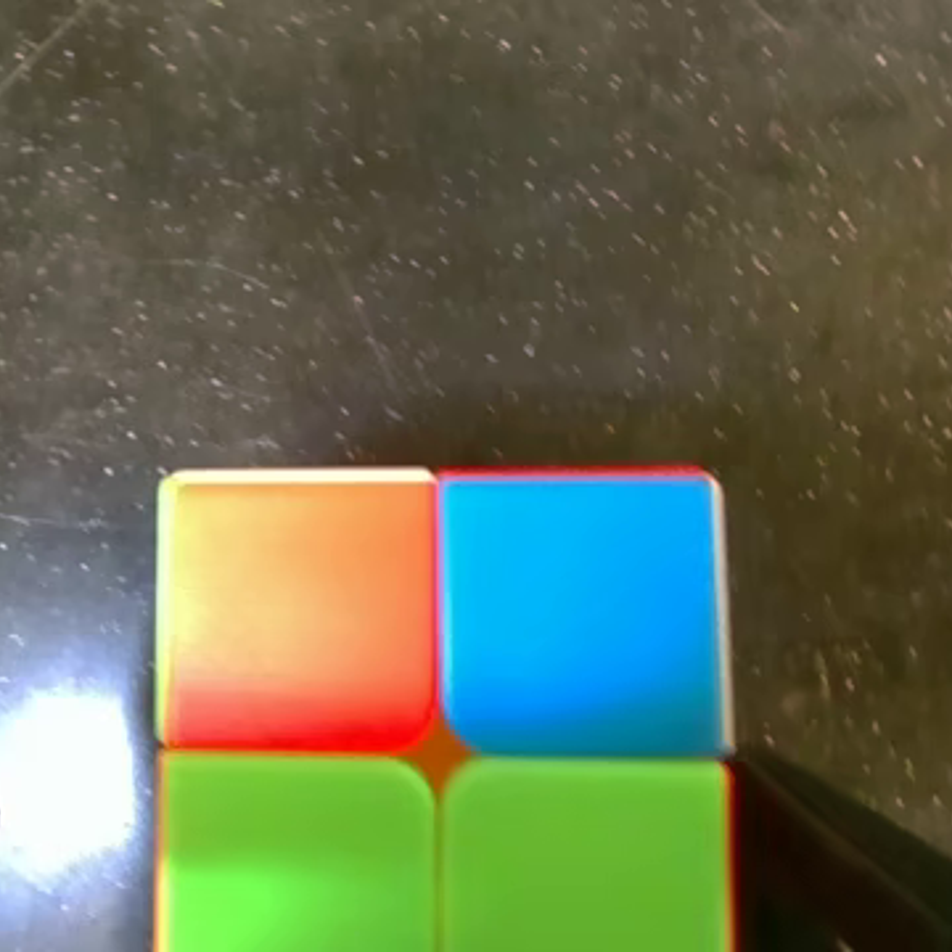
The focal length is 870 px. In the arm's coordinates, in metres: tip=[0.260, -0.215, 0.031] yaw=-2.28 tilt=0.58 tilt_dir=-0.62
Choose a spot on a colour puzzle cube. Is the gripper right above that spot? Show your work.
Colour puzzle cube: pixel (440, 715)
Spot straight below the gripper: (352, 750)
Gap right in the image ≈ 0.009 m
Gap up in the image ≈ 0.009 m
Image right, in the arm's axes = (cos(yaw), sin(yaw)) = (cos(-2.28), sin(-2.28)) = (-0.651, -0.759)
Image up, in the arm's axes = (-sin(yaw), cos(yaw)) = (0.759, -0.651)
Move = gap right * image right + gap up * image up = 0.009 * (-0.651, -0.759) + 0.009 * (0.759, -0.651) = (0.001, -0.013) m
Target = tip + move = (0.260, -0.215) + (0.001, -0.013) = (0.261, -0.228) m
Distance to move = sqrt(0.001^2 + (-0.013)^2) = 0.013 m
Lined up (within 0.02 m)? 0.013 < 0.02, so yes
